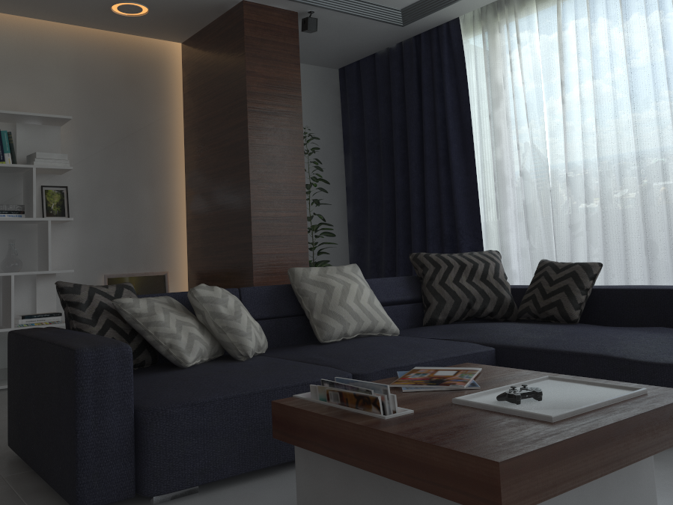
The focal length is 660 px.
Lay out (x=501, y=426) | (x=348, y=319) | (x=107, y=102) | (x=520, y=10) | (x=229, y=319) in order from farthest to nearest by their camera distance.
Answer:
(x=107, y=102) → (x=520, y=10) → (x=348, y=319) → (x=229, y=319) → (x=501, y=426)

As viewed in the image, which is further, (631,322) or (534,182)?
(534,182)

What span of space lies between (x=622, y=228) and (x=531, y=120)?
3.32 feet

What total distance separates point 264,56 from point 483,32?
168 cm

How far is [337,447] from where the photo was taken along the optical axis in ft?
5.38

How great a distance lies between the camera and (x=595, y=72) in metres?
4.17

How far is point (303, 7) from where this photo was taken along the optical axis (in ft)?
15.3

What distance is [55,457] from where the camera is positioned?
217 cm

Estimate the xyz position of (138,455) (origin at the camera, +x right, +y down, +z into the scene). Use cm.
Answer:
(-61, 62, 210)

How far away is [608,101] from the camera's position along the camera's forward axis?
4.18 m

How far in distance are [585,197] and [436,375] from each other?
271cm

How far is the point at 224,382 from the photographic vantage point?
2.35 meters

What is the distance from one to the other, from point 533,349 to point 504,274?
3.74ft

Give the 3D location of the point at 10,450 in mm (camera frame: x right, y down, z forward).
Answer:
(-1362, 820, 2844)

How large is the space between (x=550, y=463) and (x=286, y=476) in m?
1.19

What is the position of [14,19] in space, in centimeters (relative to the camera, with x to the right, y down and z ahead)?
(-233, -168, 467)

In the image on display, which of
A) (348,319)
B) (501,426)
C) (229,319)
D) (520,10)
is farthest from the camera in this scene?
(520,10)

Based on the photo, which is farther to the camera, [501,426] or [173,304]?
[173,304]

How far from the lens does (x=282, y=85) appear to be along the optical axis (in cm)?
464

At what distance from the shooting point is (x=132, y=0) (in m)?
4.39

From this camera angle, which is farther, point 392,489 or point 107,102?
point 107,102

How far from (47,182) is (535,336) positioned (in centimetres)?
357

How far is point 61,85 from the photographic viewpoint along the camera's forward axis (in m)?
4.85
